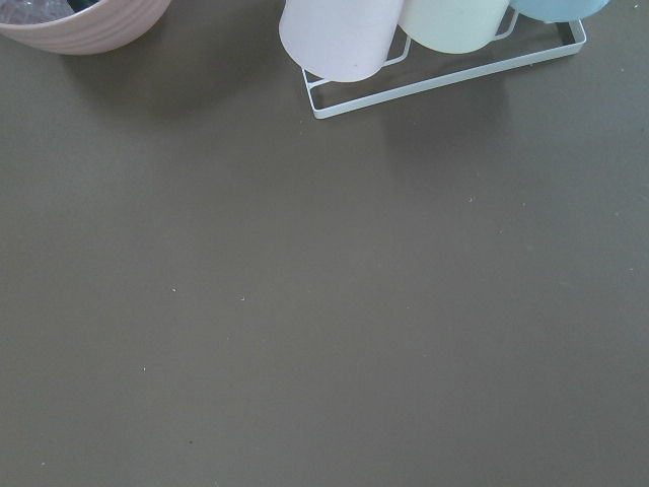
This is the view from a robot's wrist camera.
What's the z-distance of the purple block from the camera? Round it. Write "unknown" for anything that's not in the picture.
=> unknown
Are the camera and the pink bowl more than 20 cm apart? Yes or no? Write "unknown" for anything that's not in the picture.
=> Yes.
